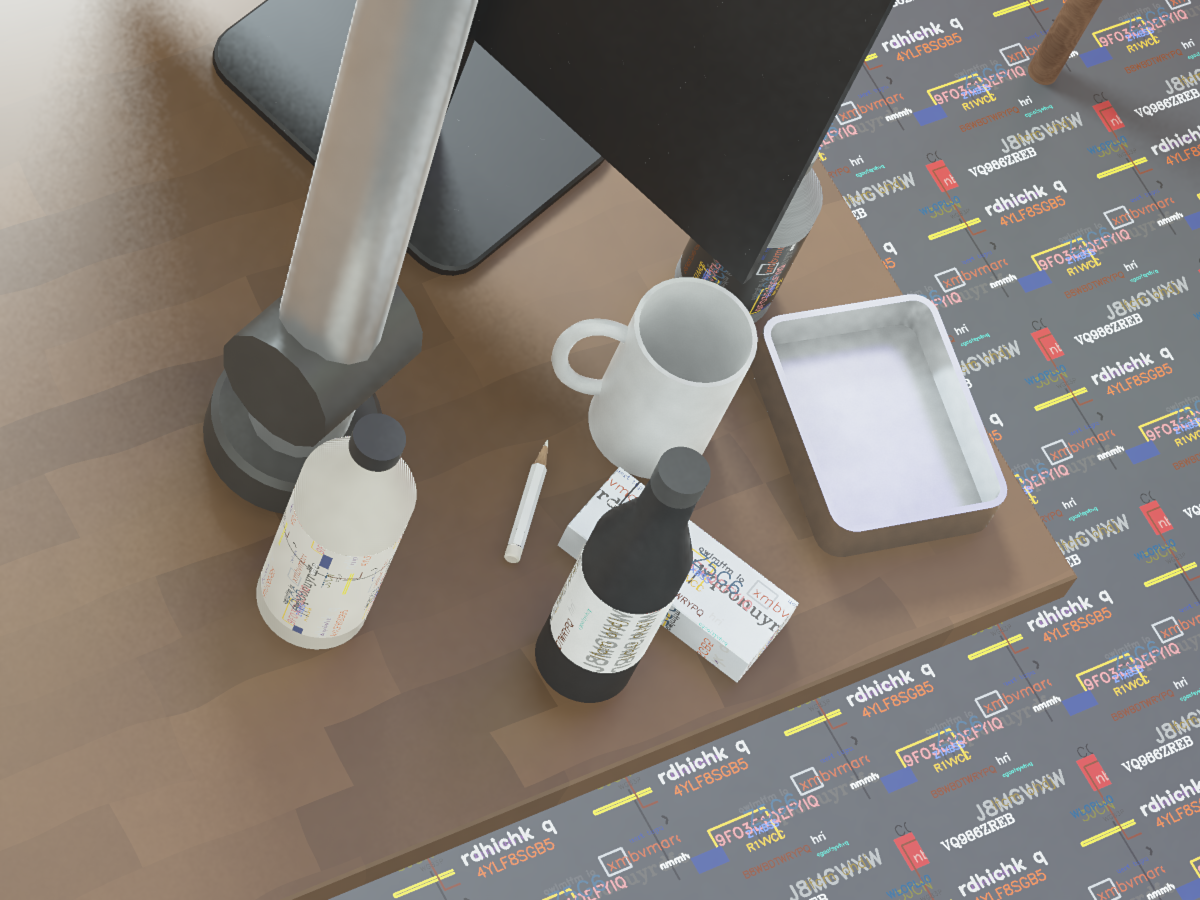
estimated depth of the tray	9 feet
